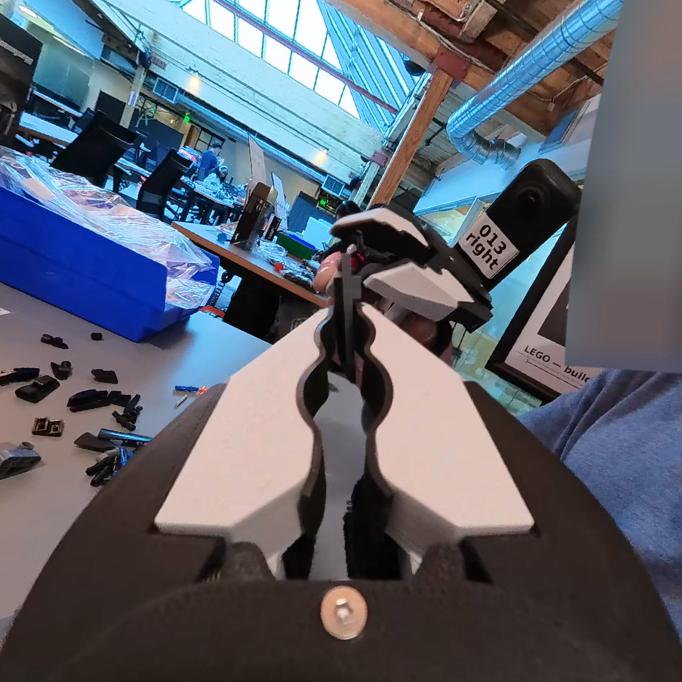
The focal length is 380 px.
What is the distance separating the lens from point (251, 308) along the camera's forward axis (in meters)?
1.791

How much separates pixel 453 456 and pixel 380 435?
0.015m

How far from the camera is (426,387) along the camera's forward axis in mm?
92

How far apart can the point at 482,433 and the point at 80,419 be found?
1.059ft

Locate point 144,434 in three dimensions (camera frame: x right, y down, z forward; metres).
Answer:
(-0.162, 0.079, 0.317)

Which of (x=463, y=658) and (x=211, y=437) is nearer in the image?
(x=463, y=658)

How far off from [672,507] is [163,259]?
1.789 feet

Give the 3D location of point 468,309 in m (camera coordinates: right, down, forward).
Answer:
(0.073, -0.017, 0.213)

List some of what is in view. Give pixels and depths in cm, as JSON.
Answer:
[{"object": "grey table", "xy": [16, 508], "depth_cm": 21.3}, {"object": "thin dark lego assembly", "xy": [347, 302], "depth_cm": 13.3}]

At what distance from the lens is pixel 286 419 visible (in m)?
0.084

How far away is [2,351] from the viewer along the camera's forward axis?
329mm

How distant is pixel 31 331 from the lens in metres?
0.375

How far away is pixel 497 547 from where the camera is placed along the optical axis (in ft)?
0.194

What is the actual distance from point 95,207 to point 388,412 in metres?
0.601

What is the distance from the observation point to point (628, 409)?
29.6 cm

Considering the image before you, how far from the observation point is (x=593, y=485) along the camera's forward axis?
270mm

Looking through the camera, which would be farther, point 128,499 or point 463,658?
point 128,499
